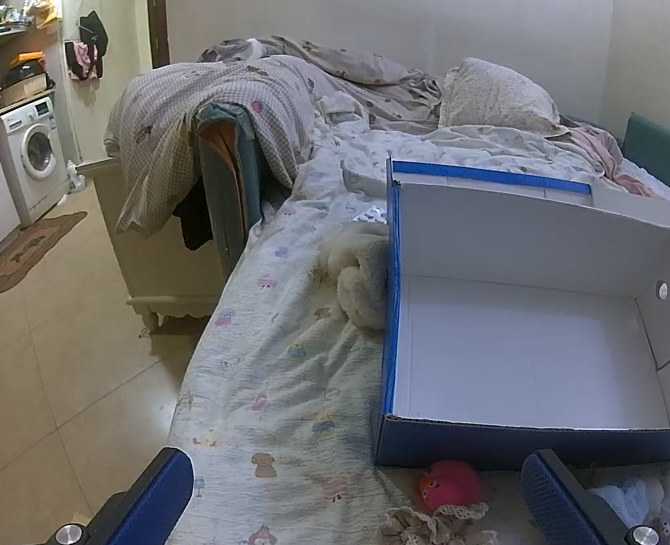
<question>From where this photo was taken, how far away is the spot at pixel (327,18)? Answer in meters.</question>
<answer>Approx. 1.489 m.</answer>
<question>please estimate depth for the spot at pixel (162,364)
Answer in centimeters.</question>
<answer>Approx. 104.7 cm.</answer>
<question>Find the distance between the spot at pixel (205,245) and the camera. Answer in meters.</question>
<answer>Approx. 0.906 m.</answer>
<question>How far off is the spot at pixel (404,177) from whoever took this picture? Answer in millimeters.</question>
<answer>Approx. 584 mm.</answer>
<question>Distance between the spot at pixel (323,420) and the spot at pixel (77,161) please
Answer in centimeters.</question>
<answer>Approx. 320.2 cm.</answer>
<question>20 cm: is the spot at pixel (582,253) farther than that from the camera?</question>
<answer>Yes.</answer>
